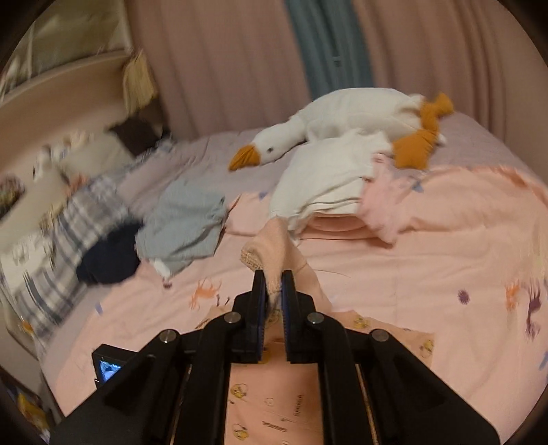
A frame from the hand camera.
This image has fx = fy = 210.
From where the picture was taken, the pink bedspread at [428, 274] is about 26.9 cm away.
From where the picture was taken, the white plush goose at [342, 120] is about 54.9 cm away.
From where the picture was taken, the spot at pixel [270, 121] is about 112.0 cm away.
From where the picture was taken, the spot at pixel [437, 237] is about 31.0 cm away.
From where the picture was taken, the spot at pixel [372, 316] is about 26.3 cm away.
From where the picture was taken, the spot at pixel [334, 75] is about 82.6 cm away.
